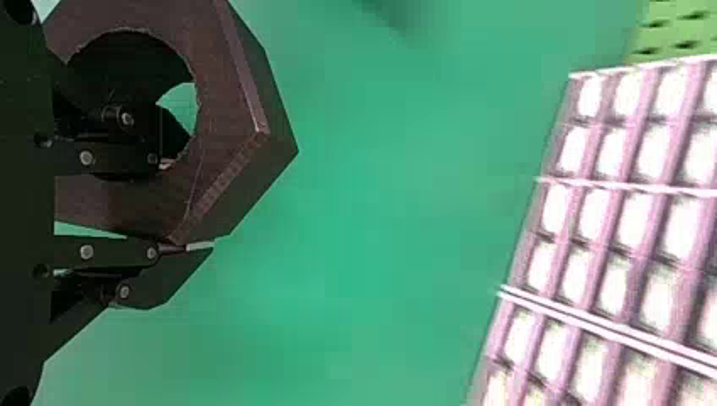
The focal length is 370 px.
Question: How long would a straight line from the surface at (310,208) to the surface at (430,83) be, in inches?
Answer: ~7 inches

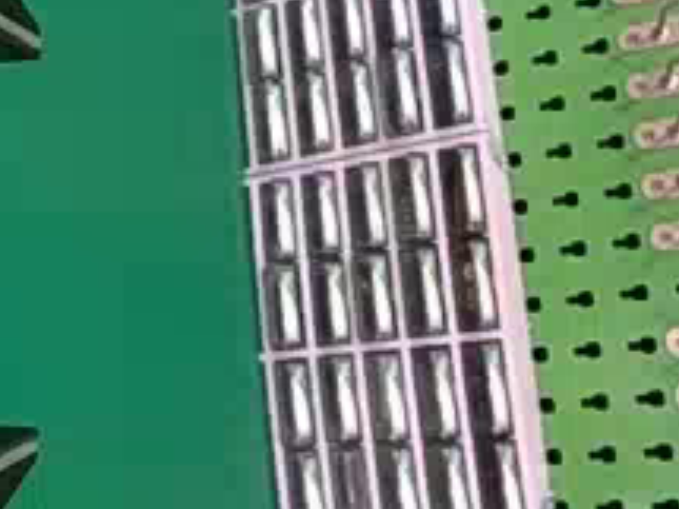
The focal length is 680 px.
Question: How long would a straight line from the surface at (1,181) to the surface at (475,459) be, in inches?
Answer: ~16 inches

